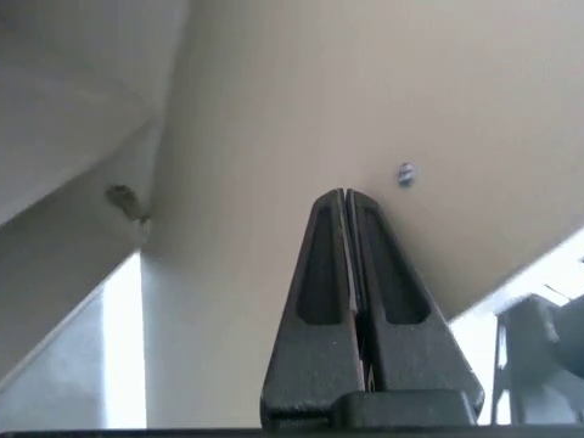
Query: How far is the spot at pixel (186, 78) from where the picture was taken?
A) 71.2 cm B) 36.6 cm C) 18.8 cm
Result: B) 36.6 cm
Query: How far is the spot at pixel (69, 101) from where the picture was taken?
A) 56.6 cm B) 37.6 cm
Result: B) 37.6 cm
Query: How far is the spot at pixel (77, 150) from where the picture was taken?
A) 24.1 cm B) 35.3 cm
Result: B) 35.3 cm
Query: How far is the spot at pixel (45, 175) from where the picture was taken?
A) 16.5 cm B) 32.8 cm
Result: B) 32.8 cm
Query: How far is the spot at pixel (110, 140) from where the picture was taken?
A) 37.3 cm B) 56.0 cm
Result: A) 37.3 cm
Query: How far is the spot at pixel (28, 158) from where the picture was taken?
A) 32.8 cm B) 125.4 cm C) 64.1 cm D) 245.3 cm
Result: A) 32.8 cm
